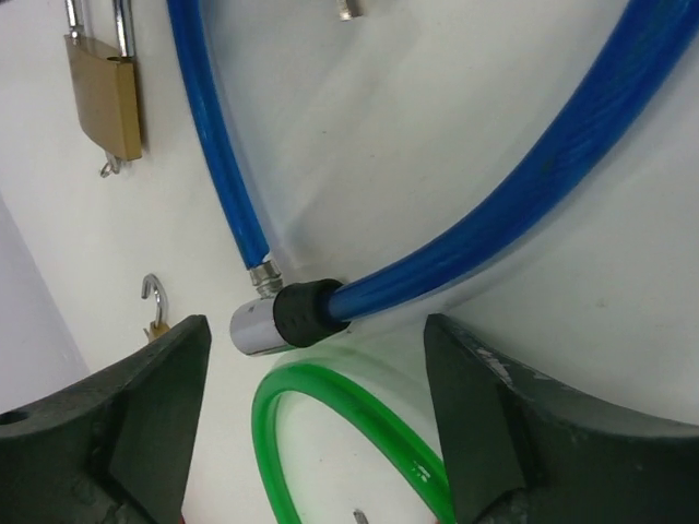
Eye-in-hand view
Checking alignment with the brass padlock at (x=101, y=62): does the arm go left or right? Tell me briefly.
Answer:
Left, as far as I can tell.
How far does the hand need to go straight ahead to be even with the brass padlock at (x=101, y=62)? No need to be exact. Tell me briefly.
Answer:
Around 15 centimeters to go.
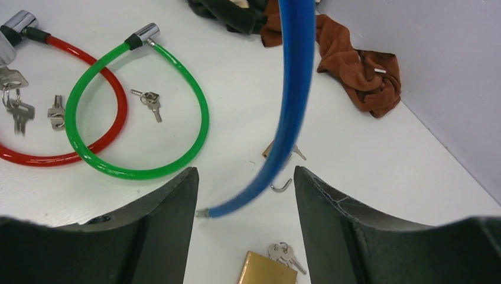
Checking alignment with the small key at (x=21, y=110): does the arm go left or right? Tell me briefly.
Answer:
Left, as far as I can tell.
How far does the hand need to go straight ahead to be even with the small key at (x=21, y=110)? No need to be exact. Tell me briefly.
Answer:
Around 15 centimeters to go.
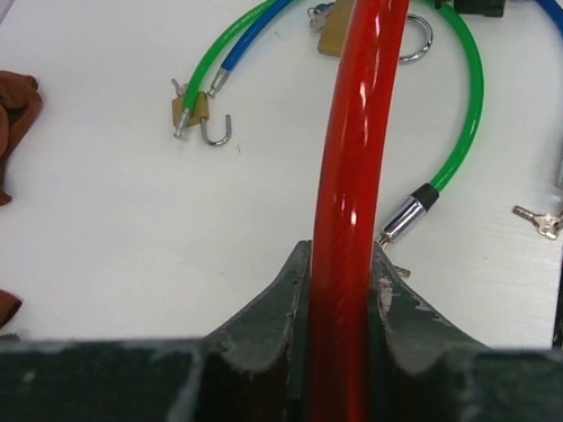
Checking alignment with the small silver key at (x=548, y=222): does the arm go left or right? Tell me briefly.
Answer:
Right, as far as I can tell.
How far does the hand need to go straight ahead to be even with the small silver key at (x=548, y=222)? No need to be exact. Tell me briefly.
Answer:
Around 15 centimeters to go.
